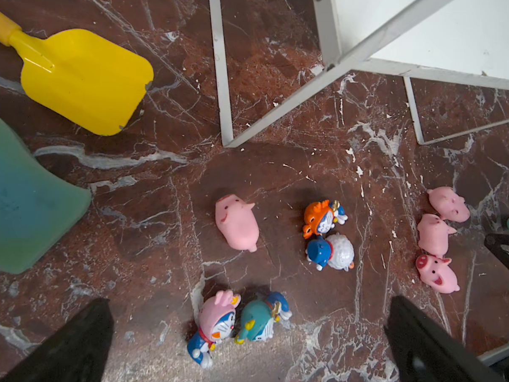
For the yellow shovel seen at (83, 76) to get to the pink pig seen at (235, 217), it must be dragged across the image to the right.
In image terms, the vertical direction the yellow shovel seen at (83, 76) must move to reach the pink pig seen at (235, 217) is down.
